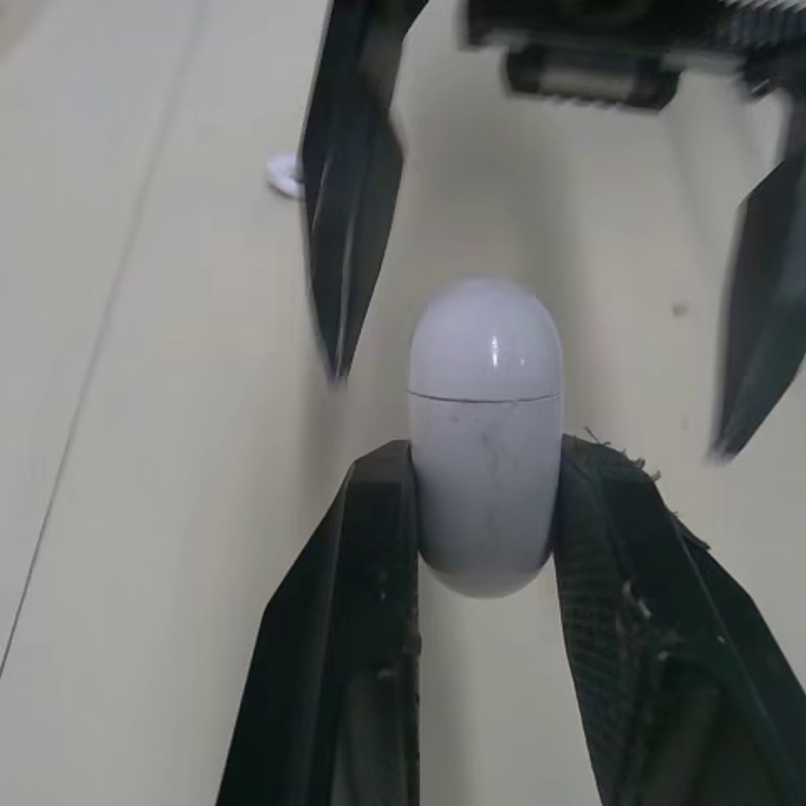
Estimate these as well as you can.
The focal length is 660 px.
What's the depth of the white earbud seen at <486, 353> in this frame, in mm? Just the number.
80
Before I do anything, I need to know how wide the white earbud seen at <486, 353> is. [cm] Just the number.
1.9
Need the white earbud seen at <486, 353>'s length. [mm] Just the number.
41
